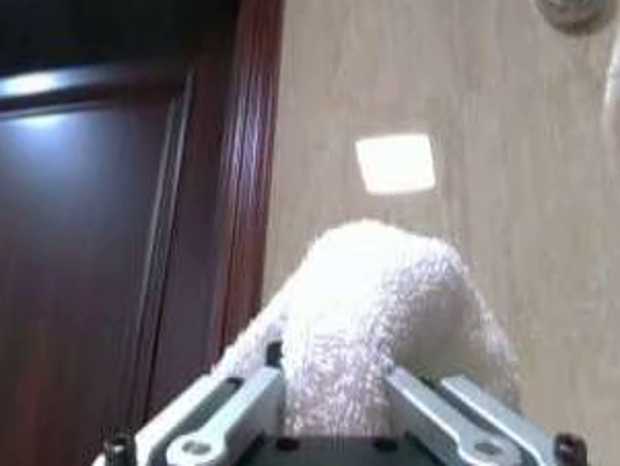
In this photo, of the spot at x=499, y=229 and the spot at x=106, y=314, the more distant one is the spot at x=106, y=314.
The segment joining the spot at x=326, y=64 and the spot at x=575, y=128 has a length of 32 cm.
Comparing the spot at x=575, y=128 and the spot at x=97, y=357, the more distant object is the spot at x=97, y=357.
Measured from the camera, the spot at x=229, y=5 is 108 cm away.
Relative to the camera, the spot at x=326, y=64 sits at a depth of 90 cm.
